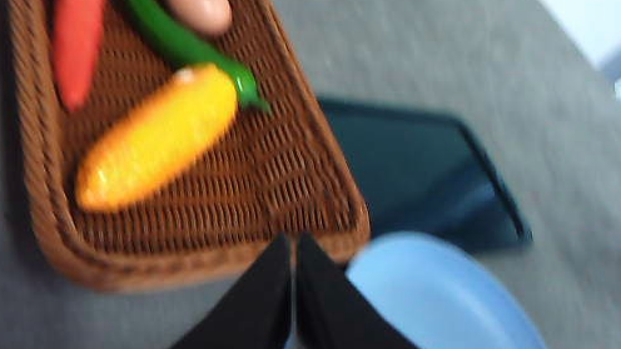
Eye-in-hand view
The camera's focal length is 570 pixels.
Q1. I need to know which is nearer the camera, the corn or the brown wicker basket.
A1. The corn

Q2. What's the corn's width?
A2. Approx. 47 mm

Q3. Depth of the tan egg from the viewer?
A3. Approx. 443 mm

